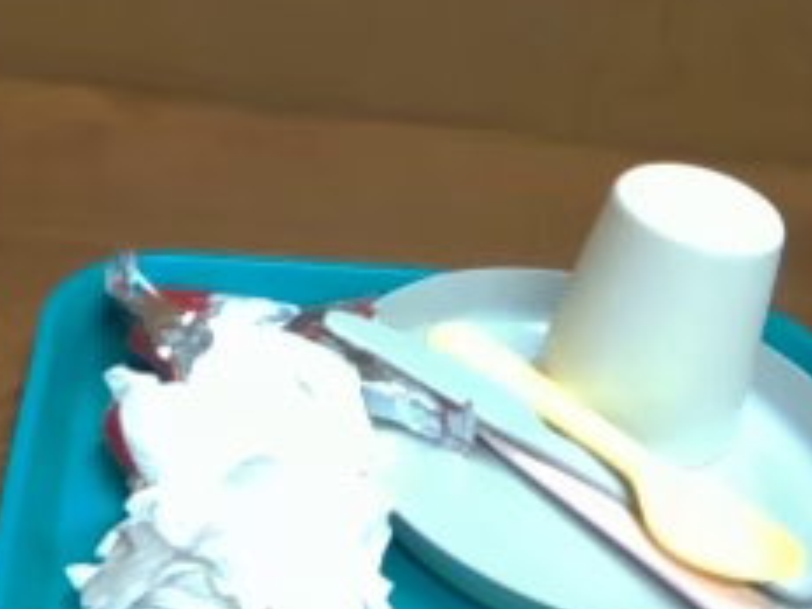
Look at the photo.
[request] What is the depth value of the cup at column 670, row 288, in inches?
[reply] 14.3 in.
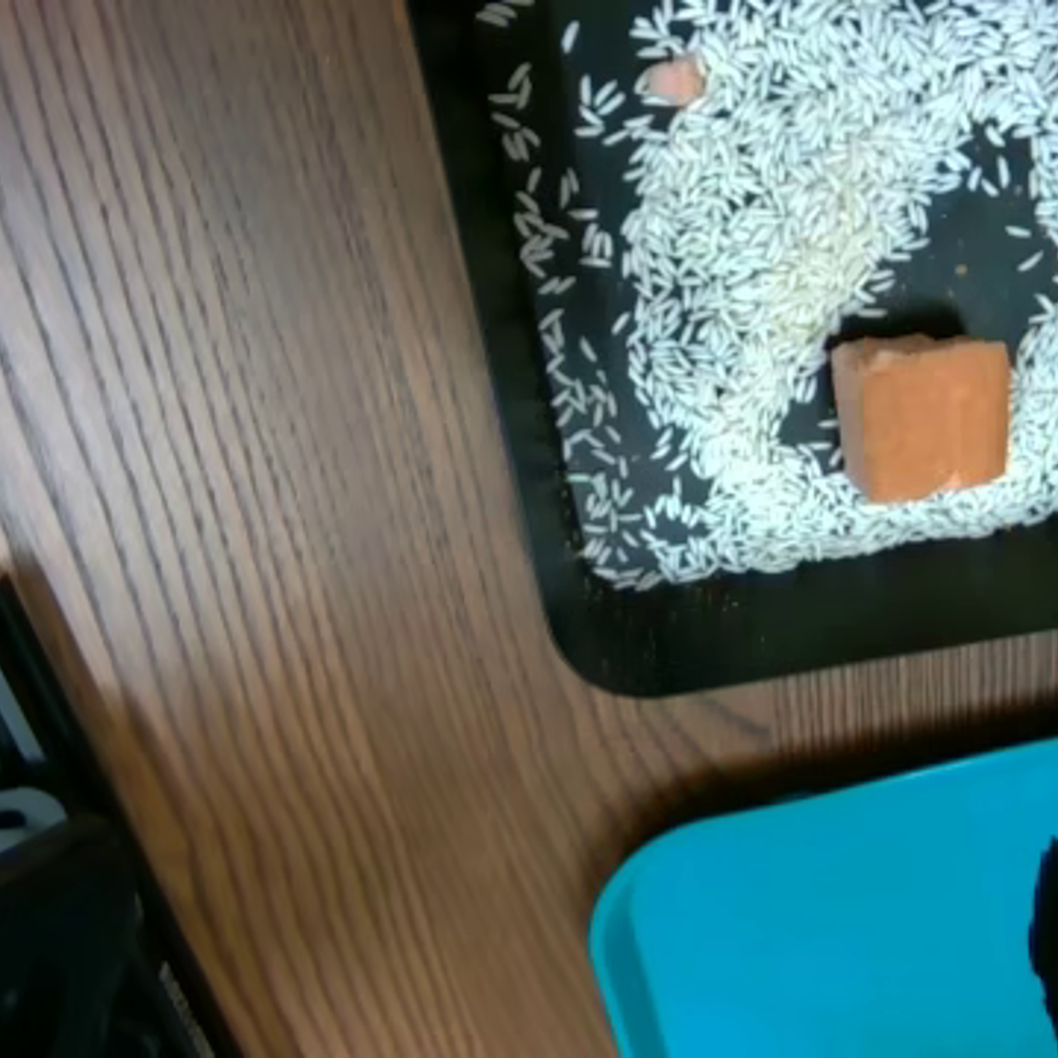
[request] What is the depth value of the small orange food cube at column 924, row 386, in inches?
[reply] 8.7 in.
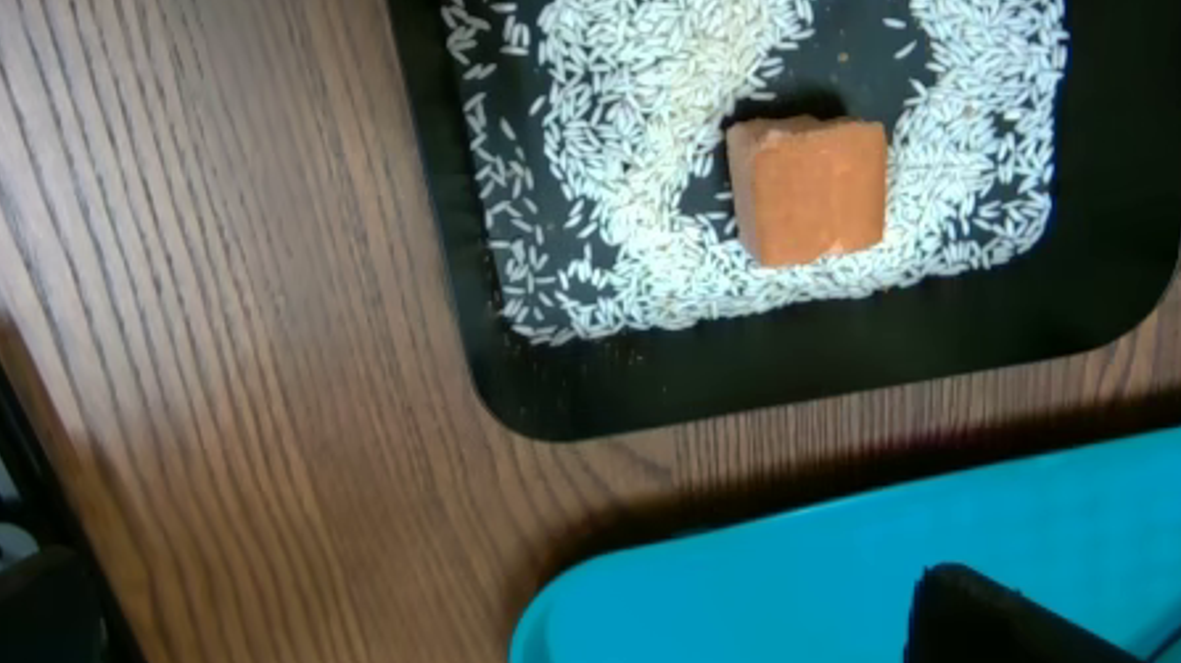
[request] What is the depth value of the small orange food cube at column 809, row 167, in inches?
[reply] 8.8 in.
